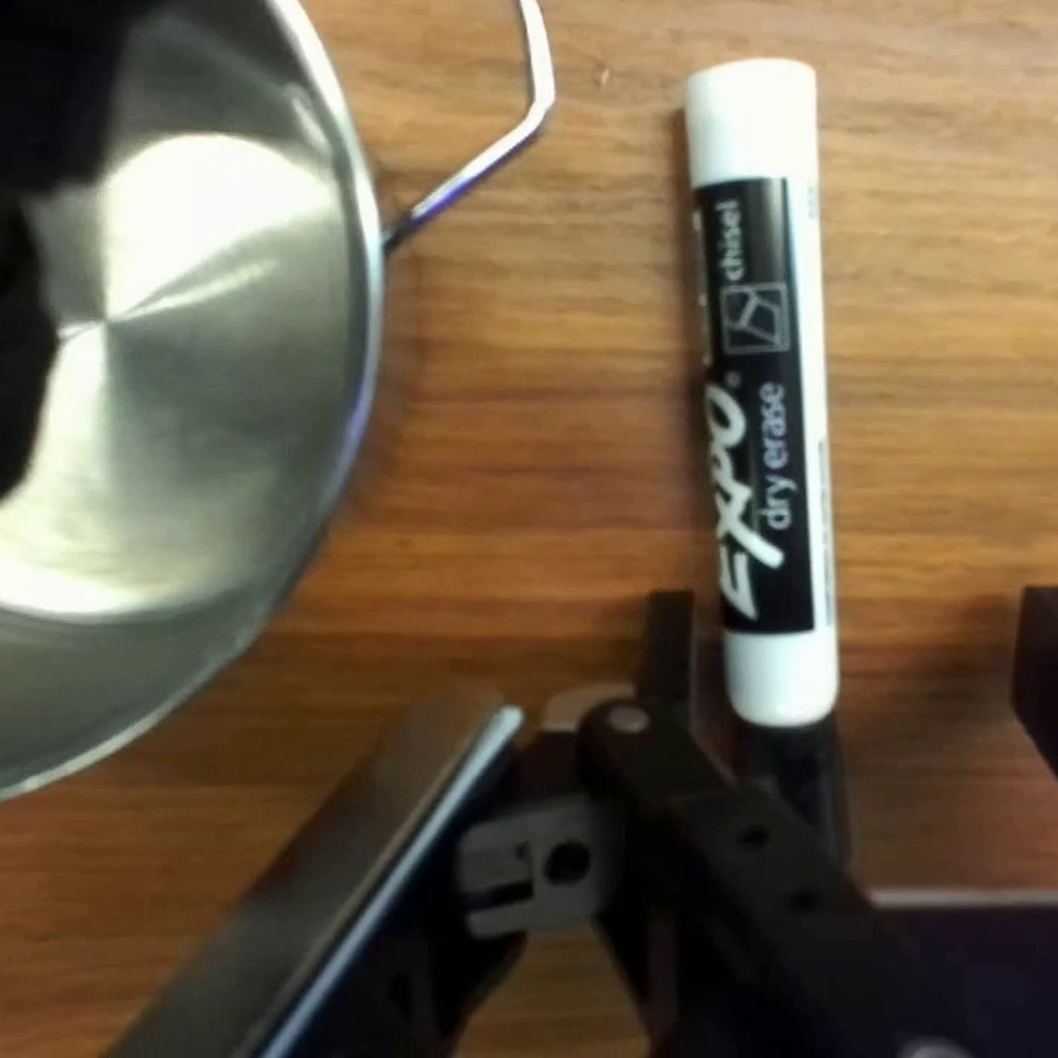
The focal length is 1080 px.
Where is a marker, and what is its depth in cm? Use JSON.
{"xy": [747, 97], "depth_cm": 14.1}
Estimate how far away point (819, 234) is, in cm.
16.1
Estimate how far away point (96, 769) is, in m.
0.16
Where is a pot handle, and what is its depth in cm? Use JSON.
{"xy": [517, 137], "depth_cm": 15.5}
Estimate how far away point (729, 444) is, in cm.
14.8
